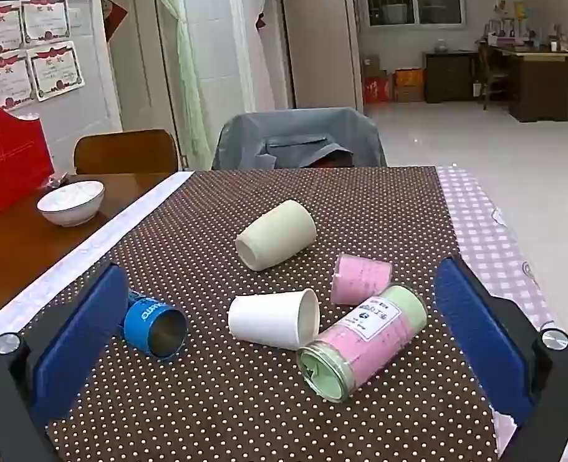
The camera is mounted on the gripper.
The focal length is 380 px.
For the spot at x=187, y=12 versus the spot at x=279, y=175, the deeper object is the spot at x=187, y=12.
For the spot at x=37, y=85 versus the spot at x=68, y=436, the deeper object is the spot at x=37, y=85.
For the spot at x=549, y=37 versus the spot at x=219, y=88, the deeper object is the spot at x=549, y=37.
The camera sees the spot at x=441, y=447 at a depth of 11.2 inches.
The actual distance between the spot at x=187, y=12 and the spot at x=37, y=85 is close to 55.3 inches.
